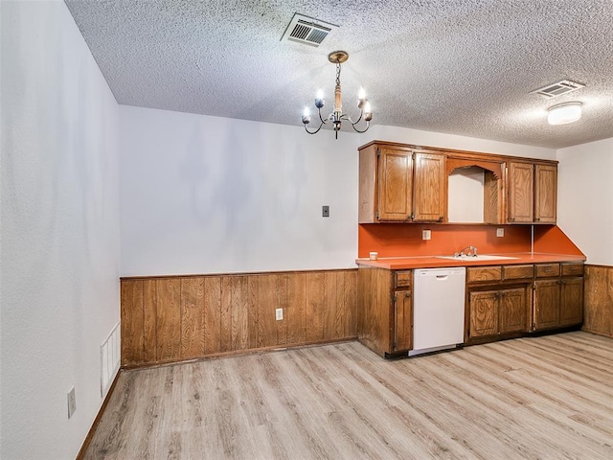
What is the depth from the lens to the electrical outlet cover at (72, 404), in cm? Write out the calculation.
Opposite edges: (71, 388), (72, 416)
Real size across the view ≈ 14.4 cm
Size in pixels = √((72 − 71)² + (416 − 388)²) = 28 px
Focal length ≈ 320 px
Distance from the camera = focal length × real size ÷ size in pixels = 320 × 14.4 ÷ 28 = 164.6 cm
